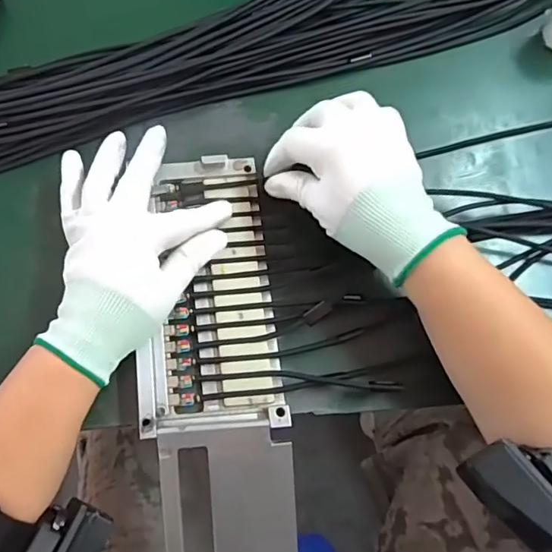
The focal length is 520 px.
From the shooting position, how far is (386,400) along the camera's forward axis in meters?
0.367

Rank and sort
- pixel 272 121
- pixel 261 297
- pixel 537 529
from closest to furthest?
pixel 537 529
pixel 261 297
pixel 272 121

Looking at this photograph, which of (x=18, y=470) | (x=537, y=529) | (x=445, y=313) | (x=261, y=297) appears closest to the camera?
(x=18, y=470)

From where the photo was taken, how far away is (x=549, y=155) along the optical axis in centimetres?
46.2

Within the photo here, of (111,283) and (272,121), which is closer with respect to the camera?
(111,283)

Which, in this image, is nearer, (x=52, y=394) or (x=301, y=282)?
(x=52, y=394)

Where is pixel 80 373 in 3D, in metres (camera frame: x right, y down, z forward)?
(-0.120, 0.060, 0.302)

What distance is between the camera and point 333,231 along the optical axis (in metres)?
0.362

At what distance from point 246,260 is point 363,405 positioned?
12.8 cm

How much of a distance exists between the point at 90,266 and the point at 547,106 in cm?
39.0

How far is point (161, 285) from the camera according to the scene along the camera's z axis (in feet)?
1.107

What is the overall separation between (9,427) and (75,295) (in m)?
0.095

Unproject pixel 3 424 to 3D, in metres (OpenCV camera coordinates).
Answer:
(-0.153, 0.083, 0.270)

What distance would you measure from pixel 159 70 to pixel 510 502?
378 mm

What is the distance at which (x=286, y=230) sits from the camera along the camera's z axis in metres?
0.397

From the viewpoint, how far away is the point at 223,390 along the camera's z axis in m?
0.354

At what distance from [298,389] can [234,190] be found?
154 millimetres

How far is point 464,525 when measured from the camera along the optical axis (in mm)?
380

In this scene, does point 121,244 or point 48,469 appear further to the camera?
point 121,244

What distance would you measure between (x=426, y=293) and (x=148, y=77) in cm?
26.7

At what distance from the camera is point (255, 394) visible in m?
0.357

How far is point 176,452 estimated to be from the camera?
334mm

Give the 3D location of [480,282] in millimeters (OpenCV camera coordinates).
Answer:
(116, 4, 335)
